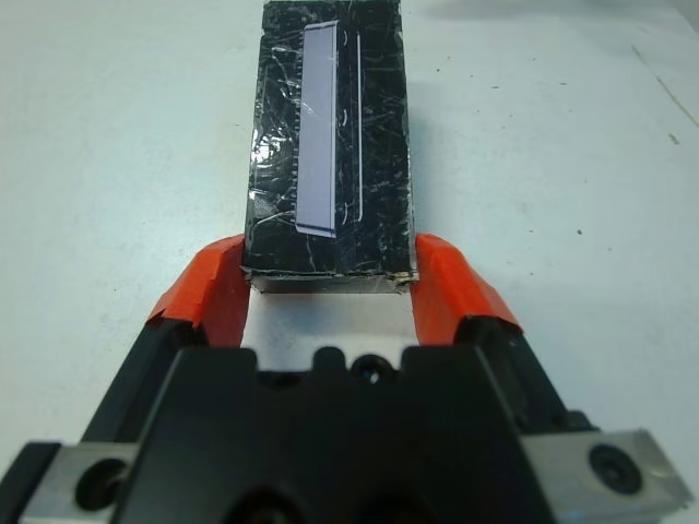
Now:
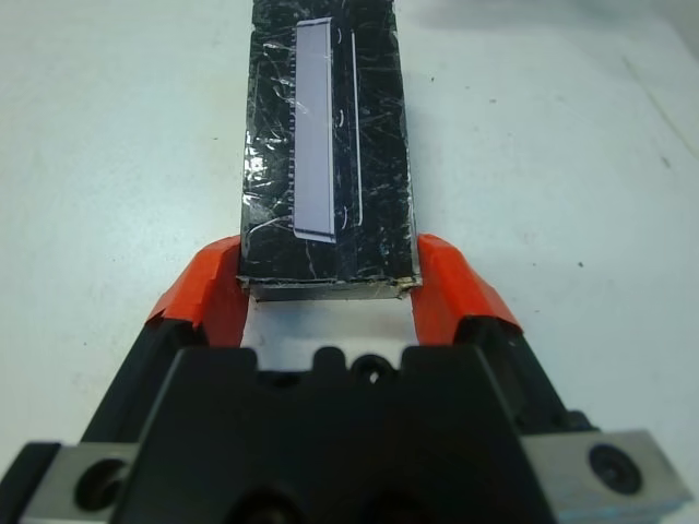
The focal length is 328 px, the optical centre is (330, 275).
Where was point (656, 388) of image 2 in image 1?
[660, 331]
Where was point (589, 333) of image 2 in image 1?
[588, 277]
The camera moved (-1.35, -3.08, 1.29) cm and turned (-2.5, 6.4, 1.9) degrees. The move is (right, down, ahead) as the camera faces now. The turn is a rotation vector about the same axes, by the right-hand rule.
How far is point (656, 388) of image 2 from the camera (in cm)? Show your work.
In image 1: (660, 331)
Lens distortion: too large to triangulate
Depth: about 11.9 cm
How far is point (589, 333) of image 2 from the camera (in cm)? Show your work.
In image 1: (588, 277)
Lens distortion: small
Corrected for the turn = (588, 277) rotated by (2.5, -6.4, -1.9) degrees = (533, 256)
Disparity in y = 256 - 333 = -77 px
Pixels from centre = 256 - 275 = -19 px
Depth = (focal length * move down - pixels from centre * move ahead) / disparity = (328 * (-3.08) - (-19) * 1.29) / (-77) = (-1010.24 - (-24.51)) / (-77) = -985.73 / (-77) = 12.8 cm
